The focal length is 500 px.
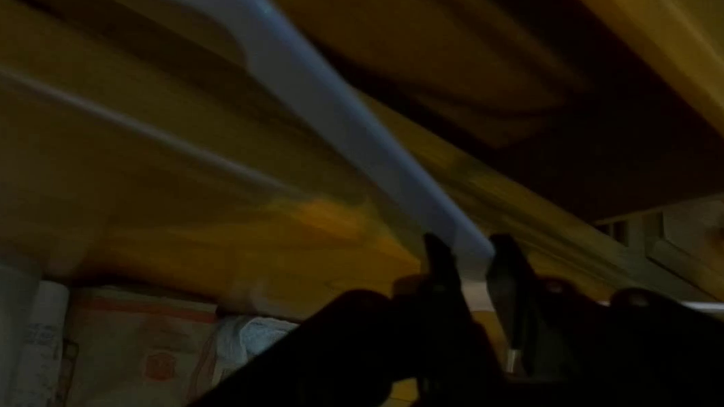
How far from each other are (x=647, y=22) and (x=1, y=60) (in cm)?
25.2

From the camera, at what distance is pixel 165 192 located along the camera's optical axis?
21.3cm

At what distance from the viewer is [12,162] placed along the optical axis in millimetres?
202

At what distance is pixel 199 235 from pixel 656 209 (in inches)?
14.07

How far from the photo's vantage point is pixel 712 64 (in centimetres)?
25.9

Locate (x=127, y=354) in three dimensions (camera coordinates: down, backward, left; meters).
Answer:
(0.110, -0.371, 0.171)

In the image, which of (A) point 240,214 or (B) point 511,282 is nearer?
(B) point 511,282

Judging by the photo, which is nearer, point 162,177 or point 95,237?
point 162,177

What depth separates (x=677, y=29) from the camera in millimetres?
241

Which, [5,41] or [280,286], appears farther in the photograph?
[280,286]

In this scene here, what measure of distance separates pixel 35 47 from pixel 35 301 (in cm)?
34.3

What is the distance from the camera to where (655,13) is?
23.0 cm

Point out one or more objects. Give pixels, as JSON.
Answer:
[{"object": "hanger", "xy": [350, 131]}]

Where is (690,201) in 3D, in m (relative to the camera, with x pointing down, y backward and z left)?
(-0.002, -0.382, -0.257)

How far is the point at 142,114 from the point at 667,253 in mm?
496

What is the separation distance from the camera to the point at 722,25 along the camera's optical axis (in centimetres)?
27.5

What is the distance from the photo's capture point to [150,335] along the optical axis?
38.6 centimetres

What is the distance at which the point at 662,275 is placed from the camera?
0.464m
